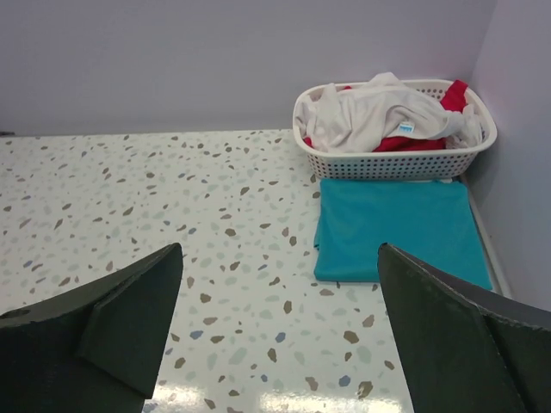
Question: Who's farther from the camera here, the point at (445, 334) or the point at (461, 87)?
Answer: point at (461, 87)

Question: Which is closest to the camera between the point at (136, 364) and the point at (527, 391)?
Answer: point at (527, 391)

Question: Please report how much more distance separates the camera from the point at (193, 52) than from the point at (102, 387). Measure in cm. Number only.
Answer: 61.9

Question: Compute the depth of the point at (427, 188) in camera coordinates. Measure in cm. Number only.
Answer: 59.0

Question: How far is the point at (102, 387) to the point at (136, 364) in cm? Number only.
Answer: 2.0

